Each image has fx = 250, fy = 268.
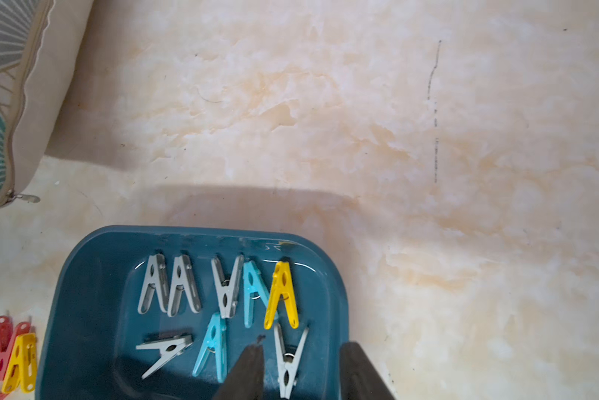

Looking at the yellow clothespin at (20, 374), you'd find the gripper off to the right in this shot.
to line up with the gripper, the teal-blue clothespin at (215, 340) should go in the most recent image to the right.
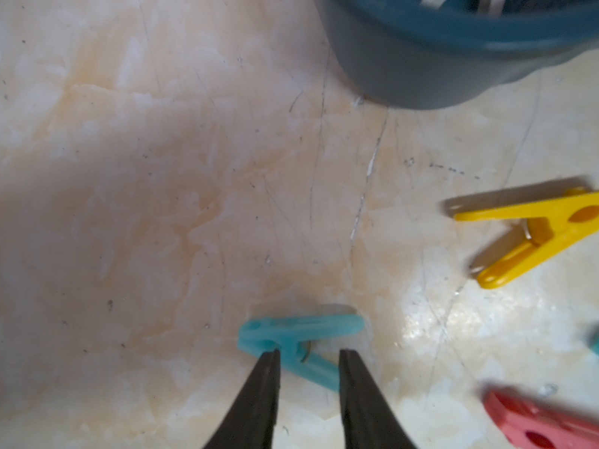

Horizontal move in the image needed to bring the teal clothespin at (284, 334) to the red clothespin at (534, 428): right.
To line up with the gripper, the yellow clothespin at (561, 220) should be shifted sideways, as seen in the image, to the left.
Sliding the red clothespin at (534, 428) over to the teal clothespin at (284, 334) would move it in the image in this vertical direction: up.
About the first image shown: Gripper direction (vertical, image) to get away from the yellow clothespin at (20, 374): up.
